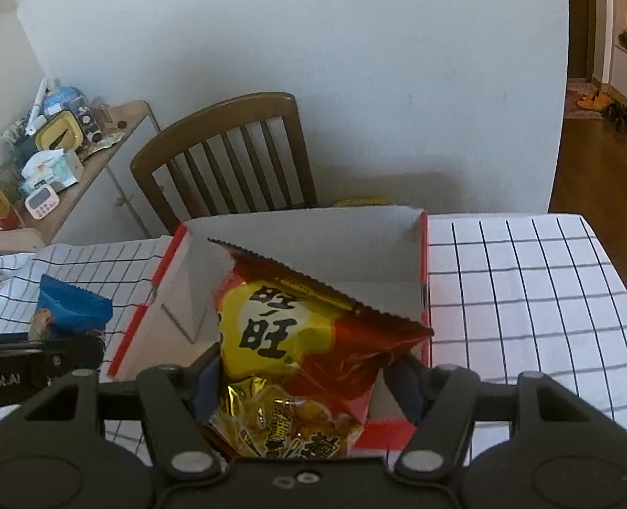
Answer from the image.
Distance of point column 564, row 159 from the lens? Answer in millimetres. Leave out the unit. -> 1739
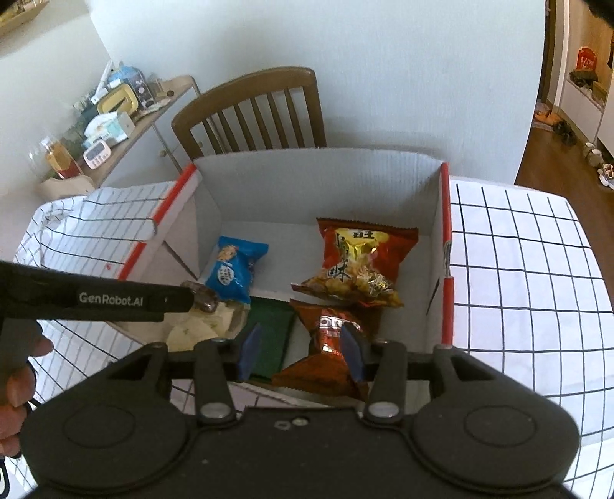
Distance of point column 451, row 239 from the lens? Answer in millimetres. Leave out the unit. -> 179
